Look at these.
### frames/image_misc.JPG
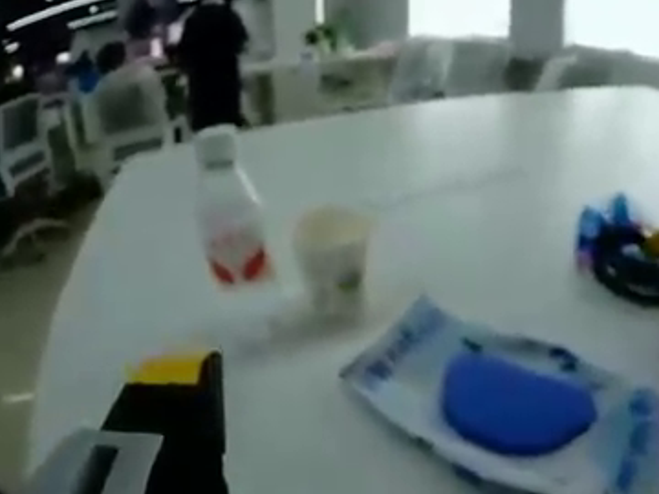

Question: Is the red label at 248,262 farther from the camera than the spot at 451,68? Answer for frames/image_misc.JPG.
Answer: No

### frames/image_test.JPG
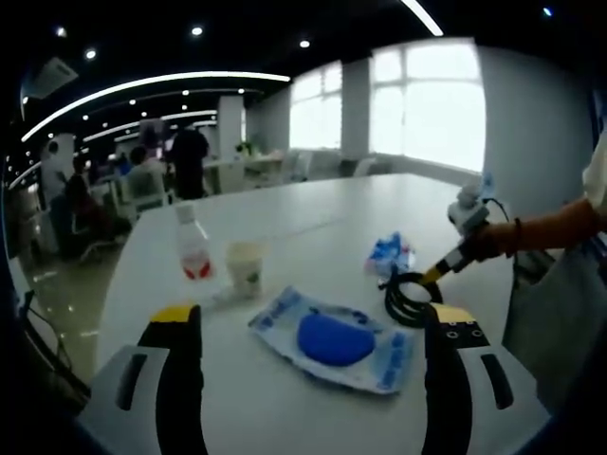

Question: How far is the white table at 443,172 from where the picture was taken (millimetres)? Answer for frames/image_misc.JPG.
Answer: 610

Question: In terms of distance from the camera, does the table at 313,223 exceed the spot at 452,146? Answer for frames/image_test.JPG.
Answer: No

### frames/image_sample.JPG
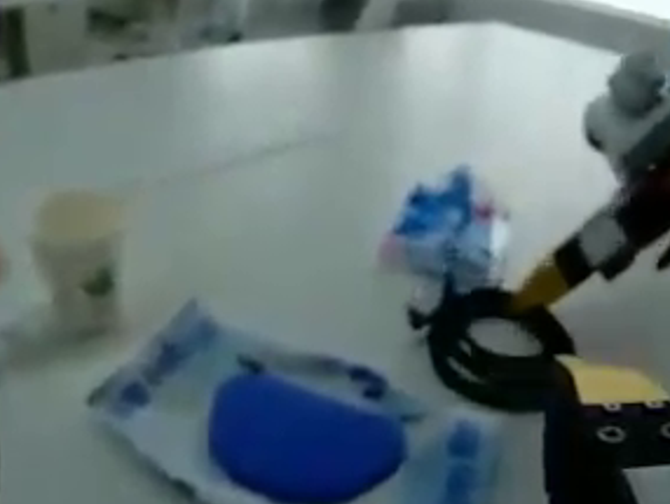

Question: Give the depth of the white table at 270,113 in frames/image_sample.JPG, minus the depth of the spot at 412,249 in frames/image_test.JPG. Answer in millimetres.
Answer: 237

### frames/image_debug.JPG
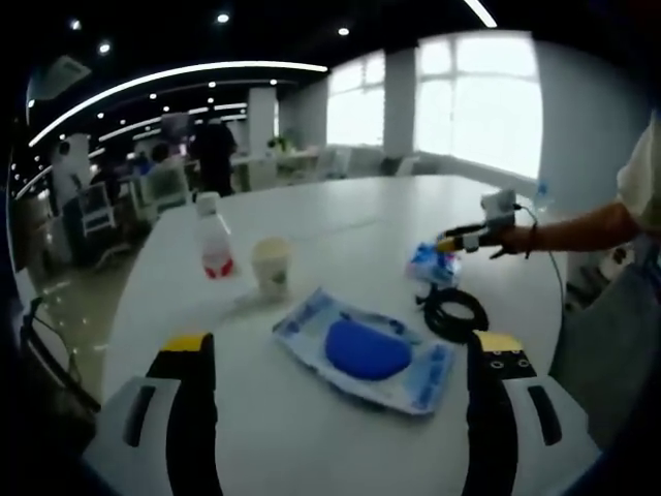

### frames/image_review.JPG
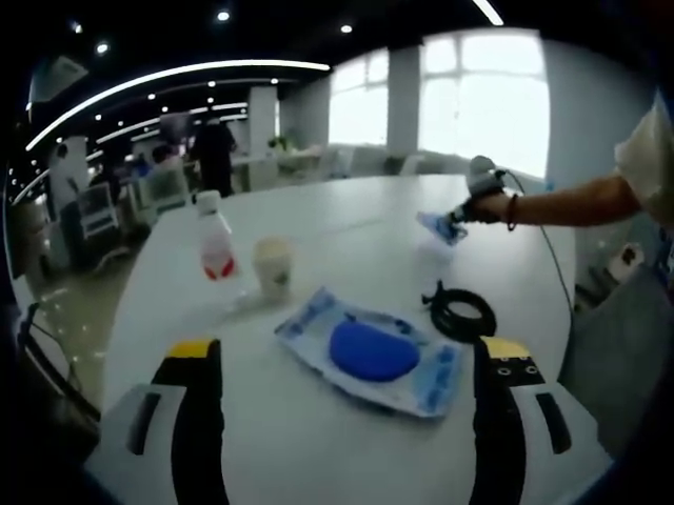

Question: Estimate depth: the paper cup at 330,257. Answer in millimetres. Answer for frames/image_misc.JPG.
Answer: 303

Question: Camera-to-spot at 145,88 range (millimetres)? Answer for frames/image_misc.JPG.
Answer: 2034

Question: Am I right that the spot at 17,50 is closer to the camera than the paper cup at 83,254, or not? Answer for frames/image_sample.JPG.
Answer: No

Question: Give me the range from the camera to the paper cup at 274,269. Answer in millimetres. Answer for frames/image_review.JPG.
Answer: 298

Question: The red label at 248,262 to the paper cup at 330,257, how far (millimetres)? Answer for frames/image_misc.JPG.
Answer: 64

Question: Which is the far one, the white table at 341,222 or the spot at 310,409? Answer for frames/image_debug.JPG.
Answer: white table at 341,222

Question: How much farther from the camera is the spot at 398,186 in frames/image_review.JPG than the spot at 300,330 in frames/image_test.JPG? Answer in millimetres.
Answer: 865

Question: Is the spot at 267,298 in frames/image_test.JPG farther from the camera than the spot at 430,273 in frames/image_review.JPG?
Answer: No

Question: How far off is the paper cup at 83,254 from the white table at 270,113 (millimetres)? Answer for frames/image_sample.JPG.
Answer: 494

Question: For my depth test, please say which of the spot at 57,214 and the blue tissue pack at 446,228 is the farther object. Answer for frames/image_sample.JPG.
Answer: blue tissue pack at 446,228

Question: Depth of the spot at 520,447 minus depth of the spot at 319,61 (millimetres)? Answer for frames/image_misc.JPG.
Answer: -2807

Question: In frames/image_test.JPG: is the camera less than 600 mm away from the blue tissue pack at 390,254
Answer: Yes

